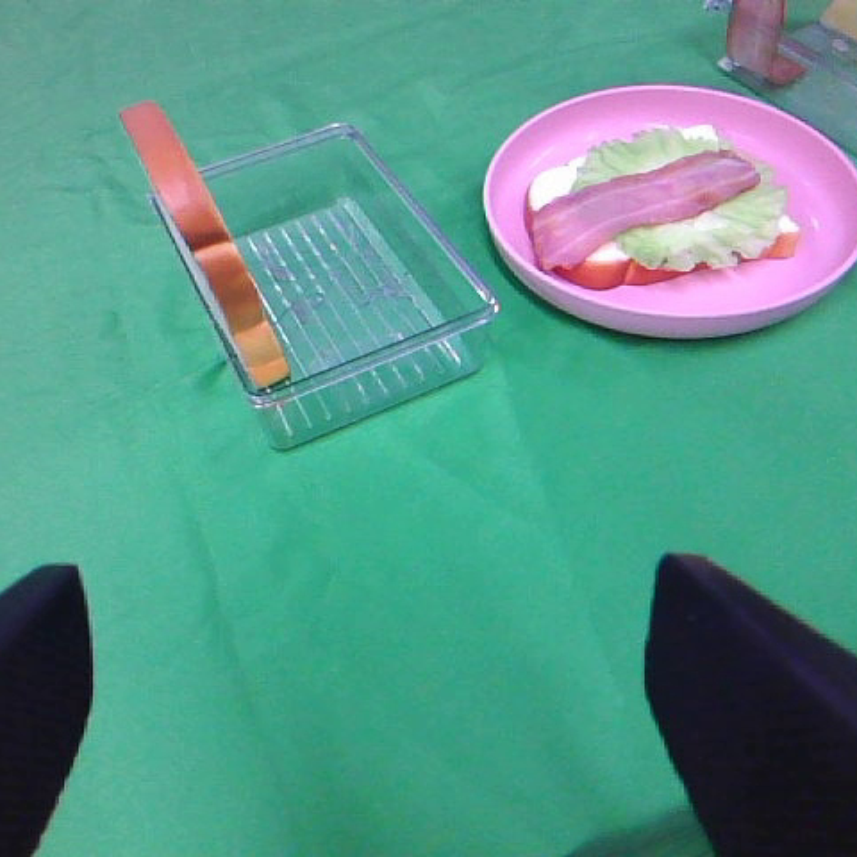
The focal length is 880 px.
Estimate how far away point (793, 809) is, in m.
0.086
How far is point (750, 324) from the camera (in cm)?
45.1
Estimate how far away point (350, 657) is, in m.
0.372
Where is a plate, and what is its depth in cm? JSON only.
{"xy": [700, 304], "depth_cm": 48.3}
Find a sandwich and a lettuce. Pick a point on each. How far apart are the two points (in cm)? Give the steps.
Sandwich: pixel (665, 204), depth ≈ 48.4 cm
Lettuce: pixel (736, 231), depth ≈ 48.8 cm
Difference across the image ≈ 4.3 cm
Depth difference = 48.8 - 48.4 = 0.4 cm
Total distance = √(difference across the image² + depth difference²) = √(4.3² + 0.4²) = 4.3 cm
